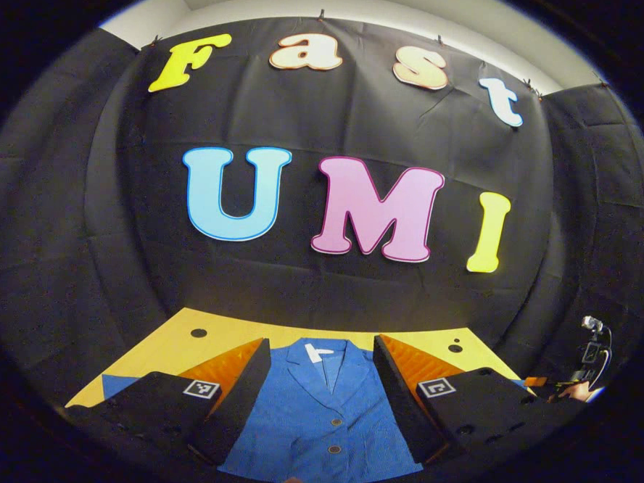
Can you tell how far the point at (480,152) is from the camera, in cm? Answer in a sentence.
Relative to the camera, the point at (480,152) sits at a depth of 55.9 centimeters.
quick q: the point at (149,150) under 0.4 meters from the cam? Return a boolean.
False
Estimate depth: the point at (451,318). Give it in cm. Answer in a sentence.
Along the camera's viewing axis, the point at (451,318) is 72.0 centimeters out.
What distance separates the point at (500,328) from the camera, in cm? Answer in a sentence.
The estimated depth of the point at (500,328) from the camera is 72.3 centimeters.
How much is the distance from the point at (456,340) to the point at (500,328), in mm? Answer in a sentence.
Measured in 3D, the distance from the point at (456,340) to the point at (500,328) is 282 millimeters.
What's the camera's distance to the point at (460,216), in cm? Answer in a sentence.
Along the camera's viewing axis, the point at (460,216) is 62.4 centimeters out.
